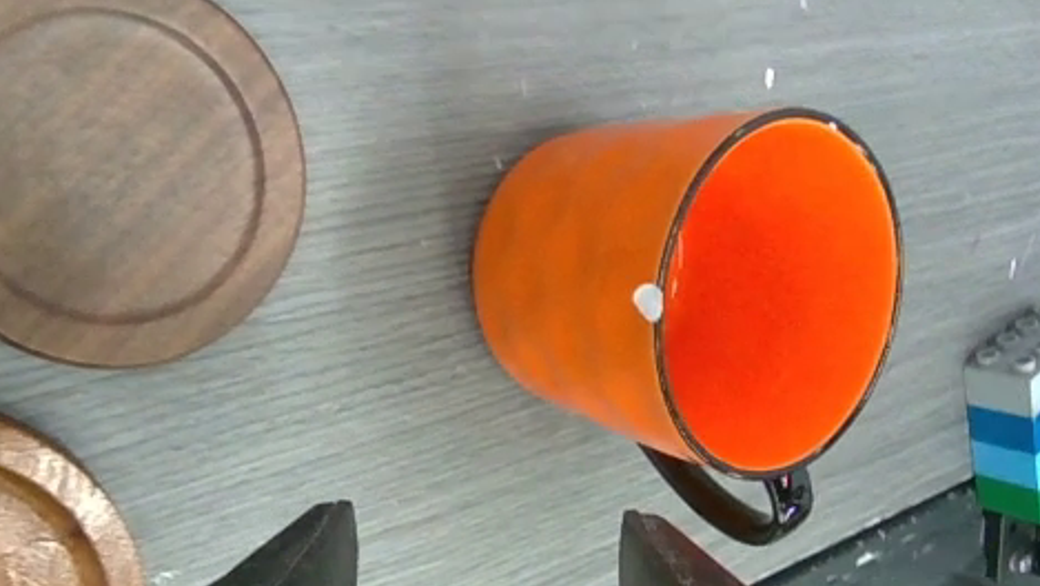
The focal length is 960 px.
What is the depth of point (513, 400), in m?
0.30
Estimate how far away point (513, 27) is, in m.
0.27
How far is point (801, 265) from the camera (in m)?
0.27
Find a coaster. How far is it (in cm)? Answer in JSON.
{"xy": [92, 127], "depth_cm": 21.0}
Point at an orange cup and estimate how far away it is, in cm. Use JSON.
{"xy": [706, 320], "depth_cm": 29.0}
